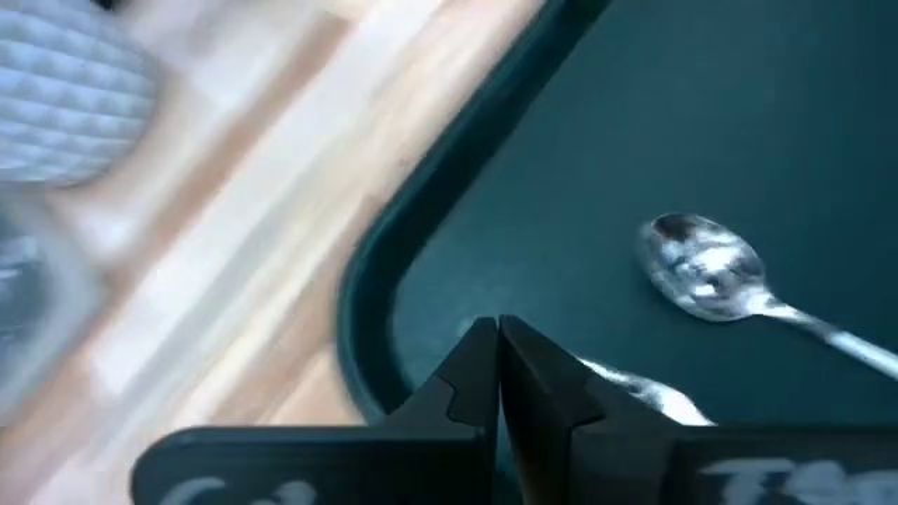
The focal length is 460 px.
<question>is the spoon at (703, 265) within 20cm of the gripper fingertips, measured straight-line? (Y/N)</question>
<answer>Y</answer>
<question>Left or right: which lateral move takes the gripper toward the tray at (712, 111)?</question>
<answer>right</answer>
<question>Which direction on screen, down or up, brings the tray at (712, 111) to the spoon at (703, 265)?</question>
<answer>down</answer>
